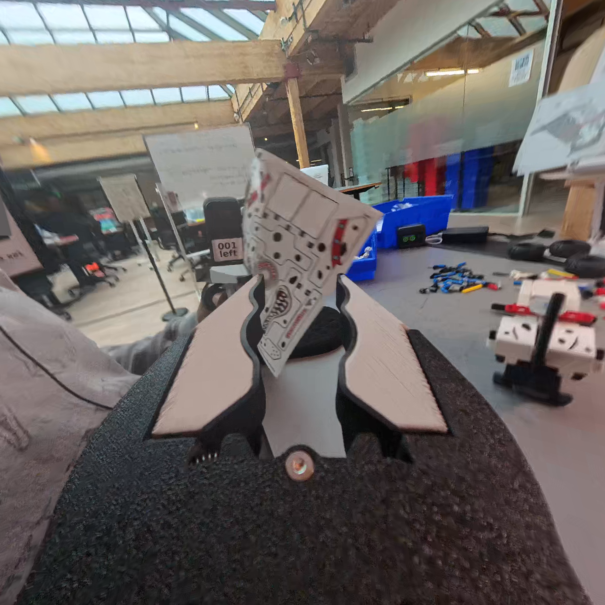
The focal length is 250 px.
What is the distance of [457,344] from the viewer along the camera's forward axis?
0.32 meters

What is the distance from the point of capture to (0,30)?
422.6 cm

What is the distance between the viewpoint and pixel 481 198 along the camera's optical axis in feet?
14.12

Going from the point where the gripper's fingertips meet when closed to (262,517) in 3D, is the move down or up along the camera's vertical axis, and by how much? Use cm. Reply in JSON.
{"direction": "down", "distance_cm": 5.2}

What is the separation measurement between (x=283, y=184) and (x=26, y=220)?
2.174ft

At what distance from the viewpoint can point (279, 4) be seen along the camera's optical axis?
4.35 metres

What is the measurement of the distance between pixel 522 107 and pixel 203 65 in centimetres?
499.6

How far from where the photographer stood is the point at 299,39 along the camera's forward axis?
4.43 meters

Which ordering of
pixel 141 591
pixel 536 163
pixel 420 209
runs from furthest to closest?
pixel 420 209
pixel 536 163
pixel 141 591

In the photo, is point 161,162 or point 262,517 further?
point 161,162

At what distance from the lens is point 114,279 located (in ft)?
14.39

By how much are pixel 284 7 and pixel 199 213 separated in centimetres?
435.1

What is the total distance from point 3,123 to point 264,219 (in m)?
8.18

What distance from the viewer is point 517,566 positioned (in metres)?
0.04

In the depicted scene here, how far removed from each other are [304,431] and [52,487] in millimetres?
179

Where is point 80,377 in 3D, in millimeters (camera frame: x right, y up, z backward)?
(-168, -57, -192)

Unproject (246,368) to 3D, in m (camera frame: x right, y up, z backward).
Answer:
(-0.017, -0.020, -0.078)

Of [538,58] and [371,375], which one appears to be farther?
[538,58]

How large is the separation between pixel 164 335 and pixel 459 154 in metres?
5.25

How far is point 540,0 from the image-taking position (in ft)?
9.11

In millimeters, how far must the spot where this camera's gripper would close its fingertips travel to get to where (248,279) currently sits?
68

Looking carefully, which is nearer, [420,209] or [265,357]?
[265,357]

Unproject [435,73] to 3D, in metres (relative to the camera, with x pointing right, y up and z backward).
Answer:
(2.087, 3.580, -3.970)

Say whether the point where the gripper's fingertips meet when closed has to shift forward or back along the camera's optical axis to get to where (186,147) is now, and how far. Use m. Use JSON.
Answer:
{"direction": "forward", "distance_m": 2.023}

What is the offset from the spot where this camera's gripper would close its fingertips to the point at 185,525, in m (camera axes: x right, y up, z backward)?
(-0.020, -0.053, 0.109)

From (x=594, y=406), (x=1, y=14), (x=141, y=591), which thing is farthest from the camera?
(x=1, y=14)

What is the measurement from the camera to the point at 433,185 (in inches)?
192.04
